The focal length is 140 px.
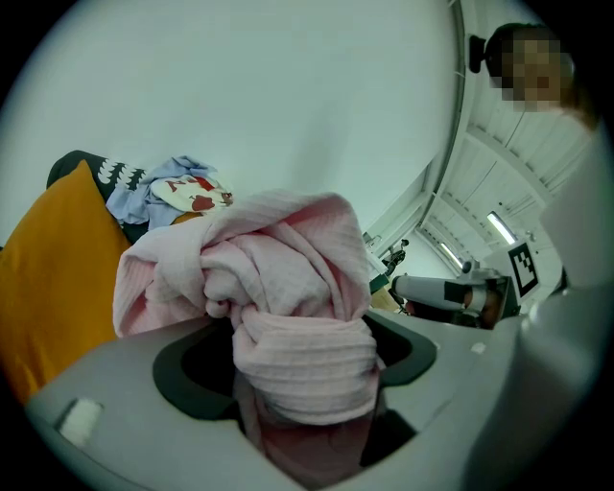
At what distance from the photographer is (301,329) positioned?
0.223 ft

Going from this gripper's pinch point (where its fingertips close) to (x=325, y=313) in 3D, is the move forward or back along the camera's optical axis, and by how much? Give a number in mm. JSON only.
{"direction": "back", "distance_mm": 26}

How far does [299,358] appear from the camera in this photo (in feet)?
0.203

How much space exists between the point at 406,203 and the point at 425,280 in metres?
3.212

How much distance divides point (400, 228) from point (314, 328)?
405.0 cm

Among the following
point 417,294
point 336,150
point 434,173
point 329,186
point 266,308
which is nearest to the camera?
point 266,308

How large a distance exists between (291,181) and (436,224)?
16.248 feet

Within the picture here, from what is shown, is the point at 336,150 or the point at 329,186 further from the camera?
the point at 329,186

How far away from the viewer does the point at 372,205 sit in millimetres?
1267

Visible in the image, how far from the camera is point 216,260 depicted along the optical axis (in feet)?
0.235

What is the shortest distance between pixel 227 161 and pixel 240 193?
0.136 metres

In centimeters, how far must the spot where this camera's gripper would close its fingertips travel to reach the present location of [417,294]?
11.3

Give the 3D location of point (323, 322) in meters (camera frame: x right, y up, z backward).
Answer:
(0.010, -0.044, -0.075)

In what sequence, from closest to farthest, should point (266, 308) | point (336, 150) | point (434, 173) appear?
point (266, 308), point (336, 150), point (434, 173)

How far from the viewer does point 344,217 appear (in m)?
0.093

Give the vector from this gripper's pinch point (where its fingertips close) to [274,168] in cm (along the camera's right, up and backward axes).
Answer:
(-13.4, 36.0, -42.2)

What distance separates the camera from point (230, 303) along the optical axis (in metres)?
0.078

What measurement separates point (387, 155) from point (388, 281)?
2385 mm

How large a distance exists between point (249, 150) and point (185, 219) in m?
0.314

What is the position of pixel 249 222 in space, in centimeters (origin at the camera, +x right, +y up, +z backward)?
(-3.4, 1.3, -8.2)

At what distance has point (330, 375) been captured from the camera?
0.061 meters

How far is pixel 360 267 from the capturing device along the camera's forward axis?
0.288 feet

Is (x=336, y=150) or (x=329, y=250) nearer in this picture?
(x=329, y=250)

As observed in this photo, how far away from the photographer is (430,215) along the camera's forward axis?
3503mm

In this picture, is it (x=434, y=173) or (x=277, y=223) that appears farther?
(x=434, y=173)

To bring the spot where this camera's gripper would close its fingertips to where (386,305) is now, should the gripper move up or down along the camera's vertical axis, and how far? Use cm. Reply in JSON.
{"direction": "down", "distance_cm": 121.9}

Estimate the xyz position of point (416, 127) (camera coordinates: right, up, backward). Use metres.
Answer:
(0.828, 0.887, -0.745)
